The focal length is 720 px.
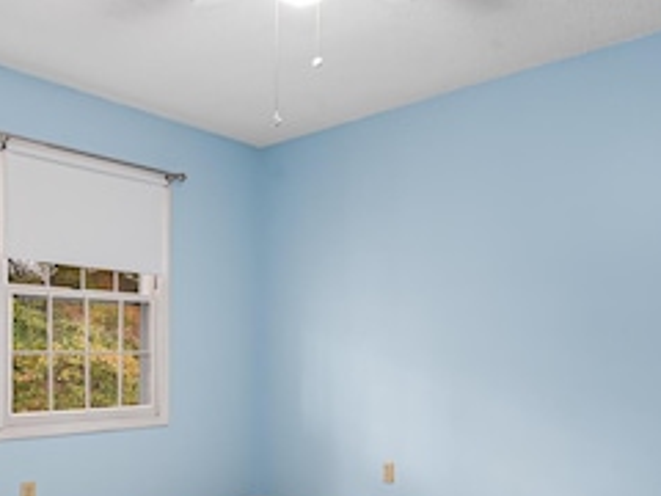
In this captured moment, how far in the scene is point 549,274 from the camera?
371cm

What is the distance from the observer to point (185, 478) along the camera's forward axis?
4.38 metres

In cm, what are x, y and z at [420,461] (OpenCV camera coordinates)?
(52, 125, 403)

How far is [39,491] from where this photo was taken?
12.0 ft

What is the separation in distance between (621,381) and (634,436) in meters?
0.27

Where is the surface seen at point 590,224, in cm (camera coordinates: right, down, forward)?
(128, -9, 360)

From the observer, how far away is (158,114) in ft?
15.0

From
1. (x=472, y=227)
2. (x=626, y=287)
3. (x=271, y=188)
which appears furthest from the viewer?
(x=271, y=188)

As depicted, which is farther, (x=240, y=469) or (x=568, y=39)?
(x=240, y=469)

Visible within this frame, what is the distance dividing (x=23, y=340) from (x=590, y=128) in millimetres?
3114

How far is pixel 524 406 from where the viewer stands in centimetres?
366

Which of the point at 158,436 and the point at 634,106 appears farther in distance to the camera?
the point at 158,436

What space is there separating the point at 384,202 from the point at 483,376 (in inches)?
48.8

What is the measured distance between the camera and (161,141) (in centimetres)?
458

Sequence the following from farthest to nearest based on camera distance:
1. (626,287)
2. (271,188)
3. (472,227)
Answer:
(271,188)
(472,227)
(626,287)

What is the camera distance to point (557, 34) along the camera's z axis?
3.53m

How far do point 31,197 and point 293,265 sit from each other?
1683 millimetres

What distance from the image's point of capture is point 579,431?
3.45 metres

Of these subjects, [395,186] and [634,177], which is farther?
[395,186]

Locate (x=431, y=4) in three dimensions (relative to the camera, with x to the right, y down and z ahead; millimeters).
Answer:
(428, -985, 3240)

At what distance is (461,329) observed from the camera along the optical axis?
3994 millimetres

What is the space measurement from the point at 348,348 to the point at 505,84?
176 cm

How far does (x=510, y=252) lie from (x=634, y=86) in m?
0.96
